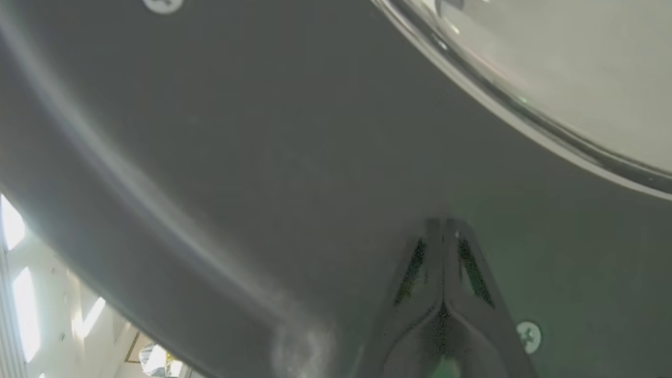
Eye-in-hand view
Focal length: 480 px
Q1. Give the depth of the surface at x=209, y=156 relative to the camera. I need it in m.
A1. It's roughly 0.097 m from the lens.

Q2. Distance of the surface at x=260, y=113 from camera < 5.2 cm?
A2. No

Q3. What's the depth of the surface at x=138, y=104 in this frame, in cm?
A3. I'd estimate 9.7 cm.

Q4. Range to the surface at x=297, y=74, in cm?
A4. Maybe 9.7 cm.

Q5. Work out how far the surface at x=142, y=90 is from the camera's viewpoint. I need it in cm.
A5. The surface at x=142, y=90 sits about 9.7 cm away.

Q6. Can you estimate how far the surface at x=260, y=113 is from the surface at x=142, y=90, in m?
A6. Looks like 0.022 m.

